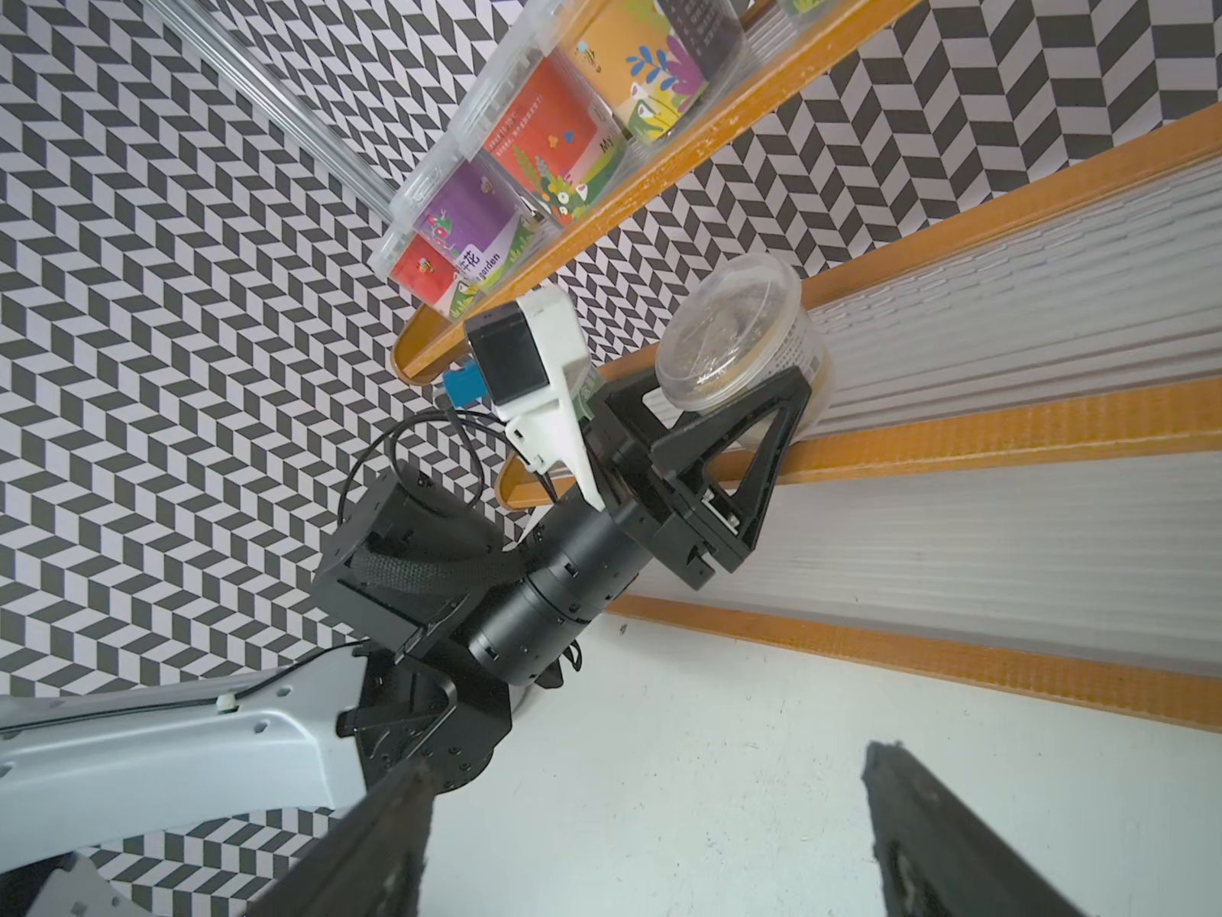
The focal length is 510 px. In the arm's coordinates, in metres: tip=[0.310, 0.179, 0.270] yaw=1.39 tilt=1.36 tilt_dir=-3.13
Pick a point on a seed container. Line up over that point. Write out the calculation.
Seed container: pixel (735, 341)
Spot straight below the gripper: below the image
Offset right in the image ~ 0.027 m
Offset up in the image ~ 0.179 m
Image right, in the arm's axes = (cos(yaw), sin(yaw)) = (cos(1.39), sin(1.39)) = (0.180, 0.984)
Image up, in the arm's axes = (-sin(yaw), cos(yaw)) = (-0.984, 0.180)
Move = offset right * image right + offset up * image up = 0.027 * (0.180, 0.984) + 0.179 * (-0.984, 0.180) = (-0.171, 0.059) m
New position = tip + move = (0.310, 0.179) + (-0.171, 0.059) = (0.139, 0.238) m
Distance to move = sqrt((-0.171)**2 + 0.059**2) = 0.181 m
Lined up before the move (within 0.02 m)? 0.181 >= 0.02, so no
